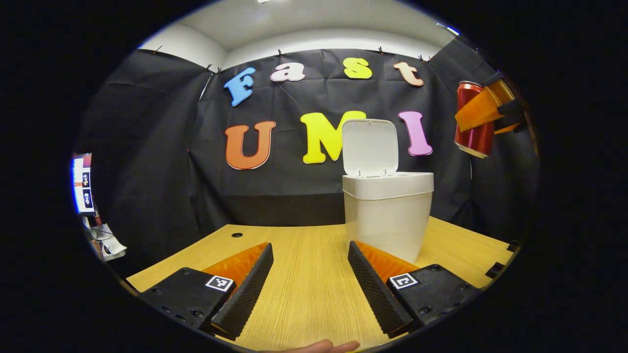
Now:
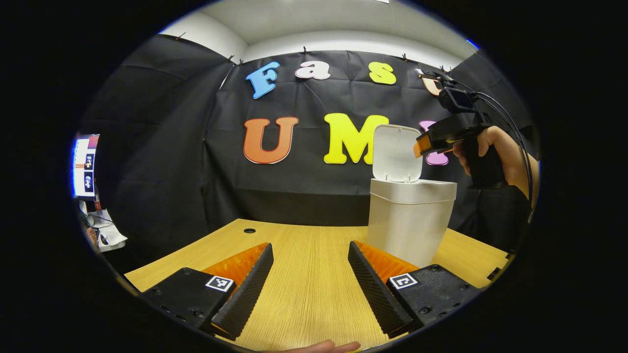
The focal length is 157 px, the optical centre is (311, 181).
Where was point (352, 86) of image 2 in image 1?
[327, 84]
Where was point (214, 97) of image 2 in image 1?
[195, 108]
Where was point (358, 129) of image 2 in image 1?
[335, 127]
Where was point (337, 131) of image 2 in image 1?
[314, 130]
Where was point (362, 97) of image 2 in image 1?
[338, 94]
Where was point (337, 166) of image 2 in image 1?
[317, 165]
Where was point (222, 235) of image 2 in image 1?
[211, 241]
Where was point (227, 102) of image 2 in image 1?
[207, 112]
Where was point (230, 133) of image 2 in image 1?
[212, 142]
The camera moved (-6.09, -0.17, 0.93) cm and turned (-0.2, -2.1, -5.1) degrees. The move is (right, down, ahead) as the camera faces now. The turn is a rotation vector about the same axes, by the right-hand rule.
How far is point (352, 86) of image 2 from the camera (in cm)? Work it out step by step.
Match in image 1: (327, 84)
Lens distortion: too large to triangulate
Depth ≈ 71.3 cm
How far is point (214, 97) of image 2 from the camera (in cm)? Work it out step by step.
Match in image 1: (195, 108)
Lens distortion: too large to triangulate
Depth ≈ 70.8 cm
